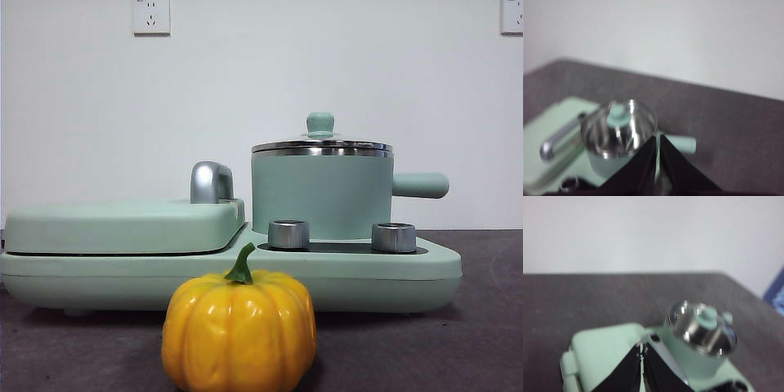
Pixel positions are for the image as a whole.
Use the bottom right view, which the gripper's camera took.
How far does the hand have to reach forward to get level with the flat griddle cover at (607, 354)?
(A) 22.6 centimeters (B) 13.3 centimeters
A
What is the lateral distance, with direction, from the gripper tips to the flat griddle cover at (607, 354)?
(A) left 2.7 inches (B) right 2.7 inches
A
